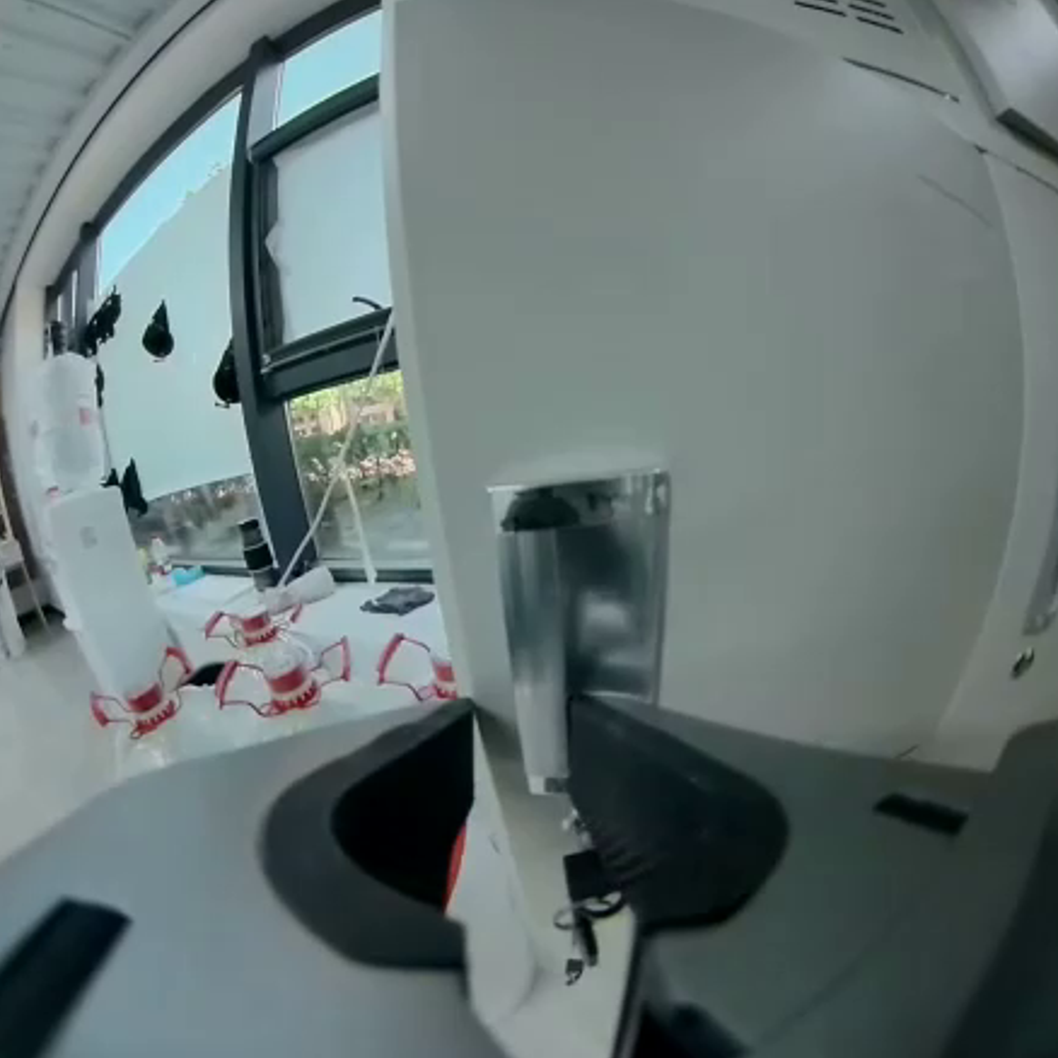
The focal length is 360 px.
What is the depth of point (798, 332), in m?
0.081
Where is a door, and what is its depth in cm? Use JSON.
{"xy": [757, 346], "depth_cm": 8.3}
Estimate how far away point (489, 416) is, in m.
0.089
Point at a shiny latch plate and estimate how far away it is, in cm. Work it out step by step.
Location: (588, 588)
Endpoints: (506, 637), (663, 627)
Size in pixels = √((663 − 506)² + (637 − 627)²) = 157 px
Actual size ≈ 4.4 cm
Distance = focal length × actual size ÷ size in pixels = 360 × 4.4 ÷ 157 = 10.1 cm
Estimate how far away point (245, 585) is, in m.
1.149
